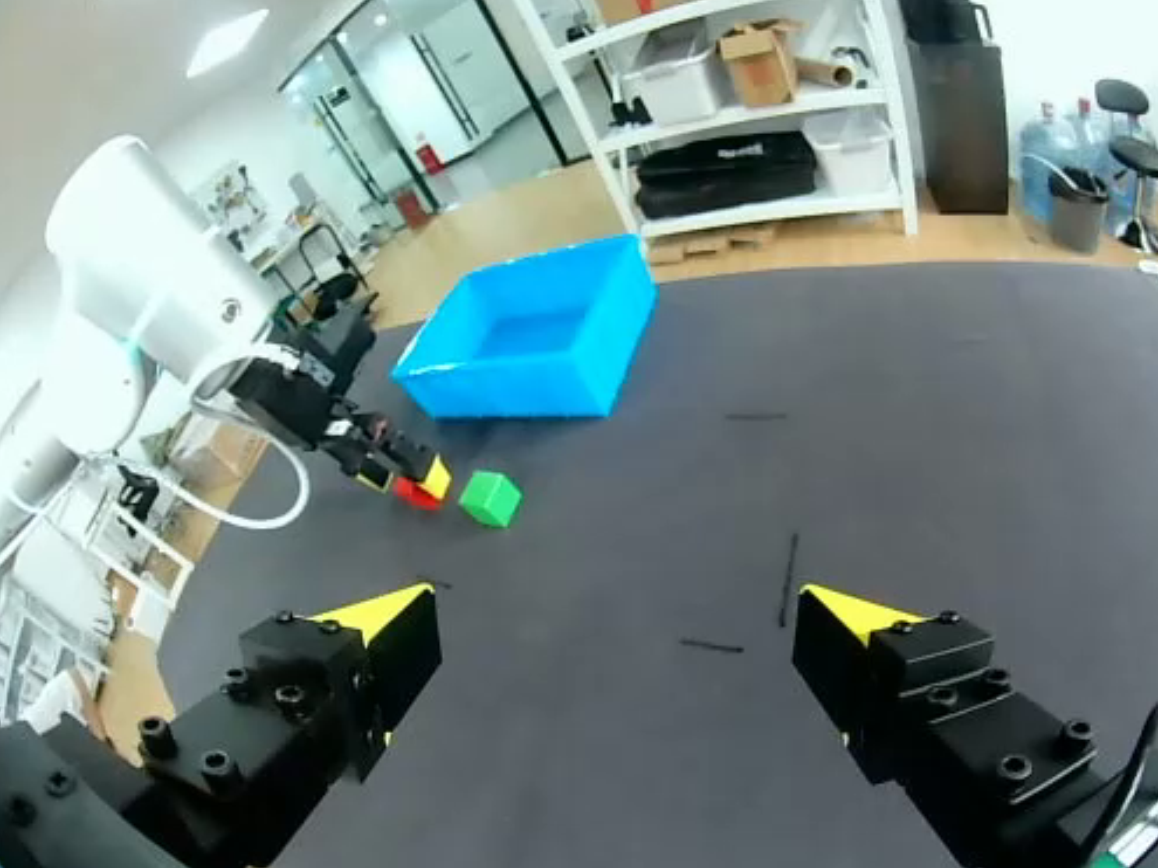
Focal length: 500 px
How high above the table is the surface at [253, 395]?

around 189 millimeters

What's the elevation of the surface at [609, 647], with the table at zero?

around 0 millimeters

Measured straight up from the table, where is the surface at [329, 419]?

around 134 millimeters

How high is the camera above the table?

around 266 millimeters

